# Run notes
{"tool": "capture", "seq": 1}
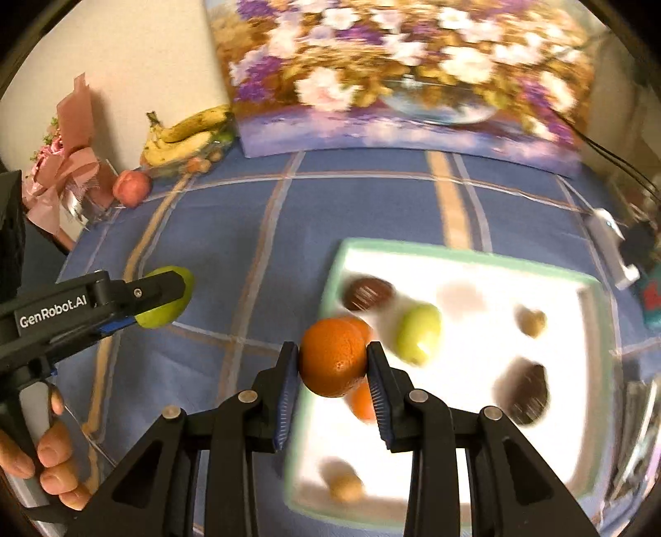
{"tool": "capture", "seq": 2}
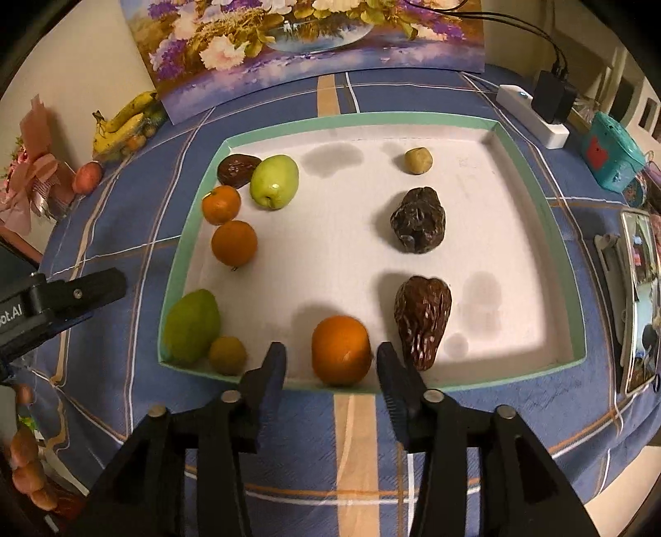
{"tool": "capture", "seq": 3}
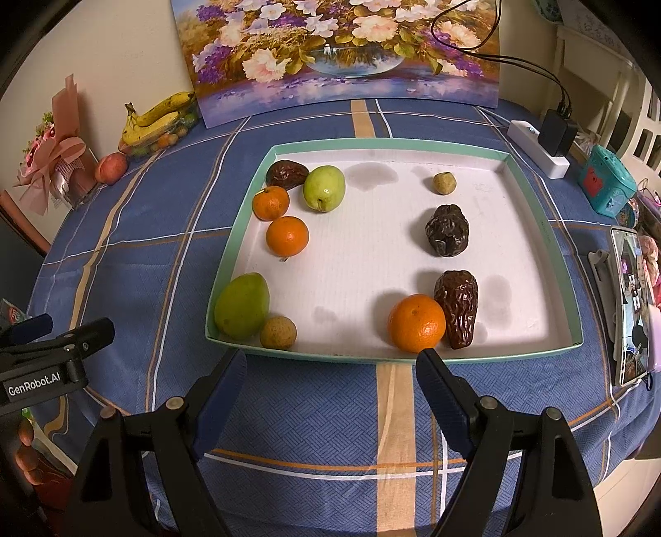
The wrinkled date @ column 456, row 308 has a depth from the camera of 153 millimetres.
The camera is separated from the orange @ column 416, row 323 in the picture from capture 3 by 147 millimetres.
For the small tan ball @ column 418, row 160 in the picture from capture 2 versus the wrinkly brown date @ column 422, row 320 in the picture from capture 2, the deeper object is the small tan ball.
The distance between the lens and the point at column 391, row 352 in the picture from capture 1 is 190 millimetres.
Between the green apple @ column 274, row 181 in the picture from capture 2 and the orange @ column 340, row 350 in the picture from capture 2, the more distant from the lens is the green apple.
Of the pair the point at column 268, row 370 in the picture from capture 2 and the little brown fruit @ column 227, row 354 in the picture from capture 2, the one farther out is the little brown fruit @ column 227, row 354 in the picture from capture 2.
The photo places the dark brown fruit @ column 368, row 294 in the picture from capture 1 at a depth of 190 millimetres.
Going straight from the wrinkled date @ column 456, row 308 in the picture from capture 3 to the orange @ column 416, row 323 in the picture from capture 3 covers 33 millimetres.
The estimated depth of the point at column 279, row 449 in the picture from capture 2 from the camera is 138 millimetres.
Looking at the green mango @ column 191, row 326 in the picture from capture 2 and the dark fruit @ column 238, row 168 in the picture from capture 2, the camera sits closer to the green mango.
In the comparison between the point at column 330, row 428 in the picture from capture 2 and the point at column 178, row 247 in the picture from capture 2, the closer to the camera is the point at column 330, row 428 in the picture from capture 2.
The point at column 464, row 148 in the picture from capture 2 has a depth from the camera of 202 millimetres.
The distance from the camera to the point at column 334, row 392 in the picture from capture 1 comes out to 104 millimetres.
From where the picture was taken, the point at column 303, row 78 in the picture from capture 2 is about 318 millimetres away.
